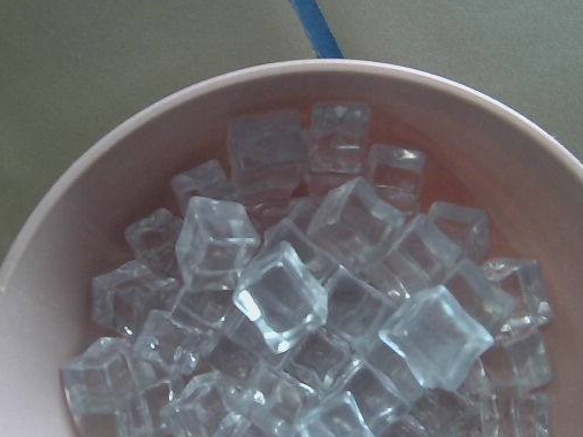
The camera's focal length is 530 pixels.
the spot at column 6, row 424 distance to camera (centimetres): 15.6
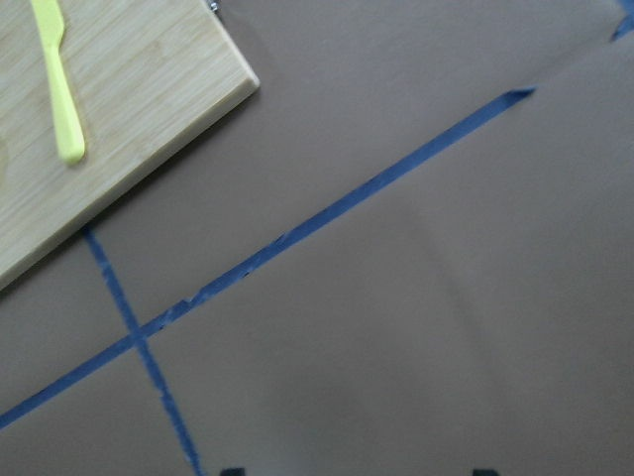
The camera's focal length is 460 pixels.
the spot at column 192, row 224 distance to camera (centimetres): 34.0
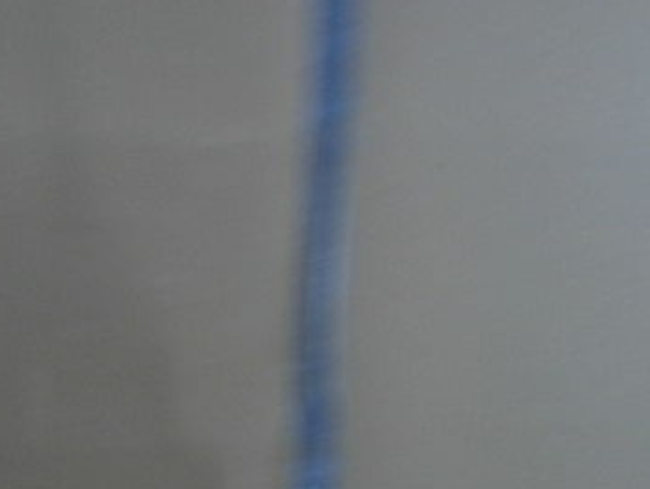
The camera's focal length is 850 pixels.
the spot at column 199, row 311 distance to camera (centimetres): 21.6
